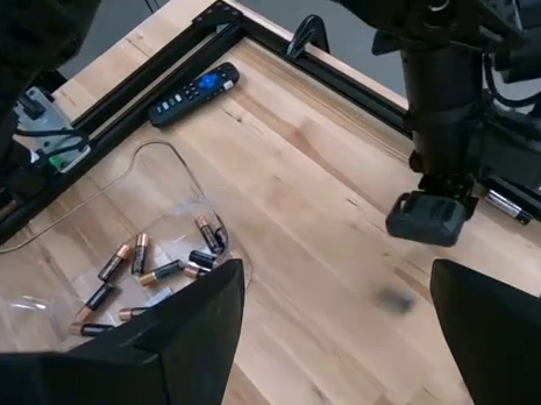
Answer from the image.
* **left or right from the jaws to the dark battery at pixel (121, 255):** left
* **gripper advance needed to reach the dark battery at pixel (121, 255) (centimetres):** 31
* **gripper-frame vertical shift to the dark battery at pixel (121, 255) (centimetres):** down 15
